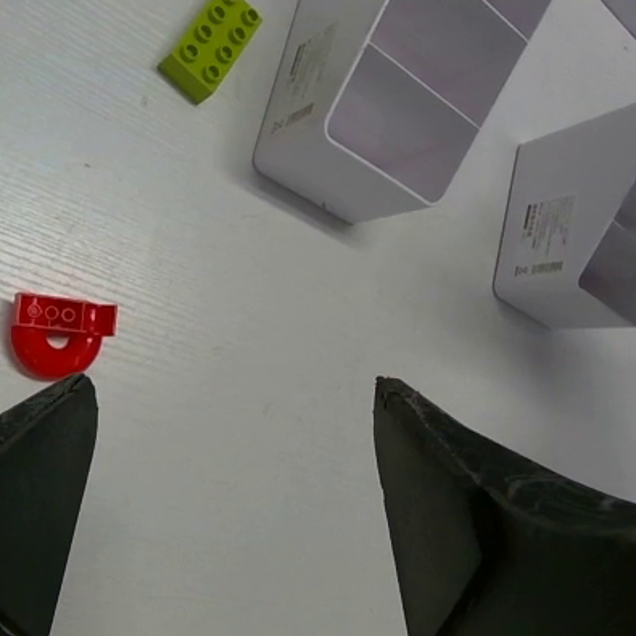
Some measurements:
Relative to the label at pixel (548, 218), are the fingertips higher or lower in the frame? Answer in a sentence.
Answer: In the frame, the fingertips appear lower than the label at pixel (548, 218).
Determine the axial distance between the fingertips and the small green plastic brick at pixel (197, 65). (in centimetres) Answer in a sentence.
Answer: In the gripper's forward direction, the gap from the tips to the small green plastic brick at pixel (197, 65) measures 25.0 centimetres.
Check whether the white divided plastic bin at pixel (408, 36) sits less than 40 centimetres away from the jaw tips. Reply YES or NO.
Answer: YES
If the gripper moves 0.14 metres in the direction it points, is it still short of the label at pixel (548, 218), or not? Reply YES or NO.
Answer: YES
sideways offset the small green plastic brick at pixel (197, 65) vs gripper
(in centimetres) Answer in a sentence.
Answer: Centering the tool tip on the small green plastic brick at pixel (197, 65) calls for a sideways translation of 2.9 centimetres left.
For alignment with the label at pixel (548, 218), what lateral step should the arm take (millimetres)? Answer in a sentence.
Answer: The side-to-side move that centers the gripper on the label at pixel (548, 218) is 229 millimetres right.
